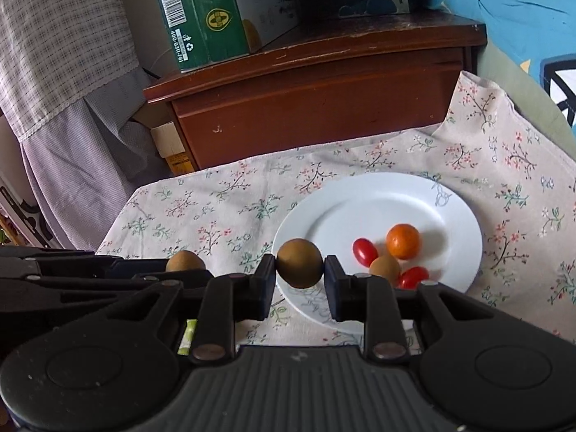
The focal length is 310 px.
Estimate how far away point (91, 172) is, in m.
0.56
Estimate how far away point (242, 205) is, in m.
0.40
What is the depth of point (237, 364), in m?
0.05
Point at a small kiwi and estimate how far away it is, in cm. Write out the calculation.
Location: (385, 268)
Edges: (373, 260), (400, 275)
Apparent size = √((400 - 373)² + (275 - 260)²) = 31 px
Physical size ≈ 2.6 cm
Distance from the camera = focal length × physical size / apparent size = 310 × 2.6 / 31 = 26.0 cm
